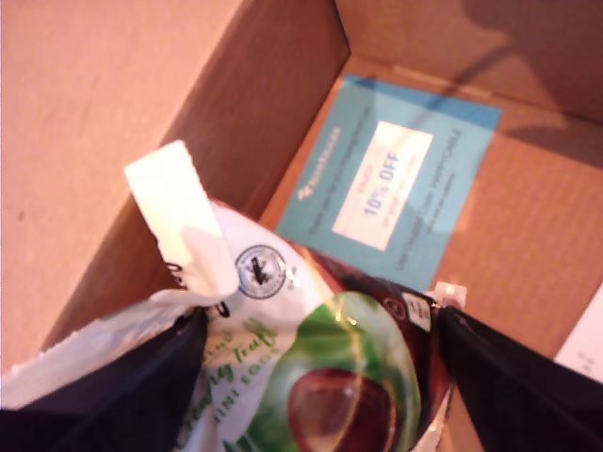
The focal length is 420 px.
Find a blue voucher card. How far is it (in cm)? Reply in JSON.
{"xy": [396, 187], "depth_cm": 15.6}
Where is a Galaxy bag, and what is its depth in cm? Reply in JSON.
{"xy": [282, 377], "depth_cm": 10.3}
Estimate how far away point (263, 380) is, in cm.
10.3
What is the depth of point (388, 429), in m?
0.109
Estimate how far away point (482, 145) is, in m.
0.151
